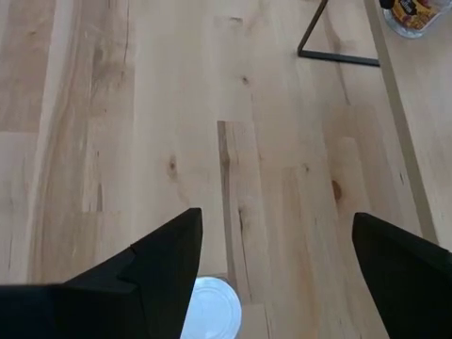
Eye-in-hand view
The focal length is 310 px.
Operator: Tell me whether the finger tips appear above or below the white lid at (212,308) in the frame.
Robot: The finger tips appear above the white lid at (212,308) in the frame.
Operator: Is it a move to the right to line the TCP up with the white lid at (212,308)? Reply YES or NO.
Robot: NO.
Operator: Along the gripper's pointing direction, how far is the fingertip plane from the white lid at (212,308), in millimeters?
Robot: 49 mm ahead.
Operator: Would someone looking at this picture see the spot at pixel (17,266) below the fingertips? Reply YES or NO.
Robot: YES.
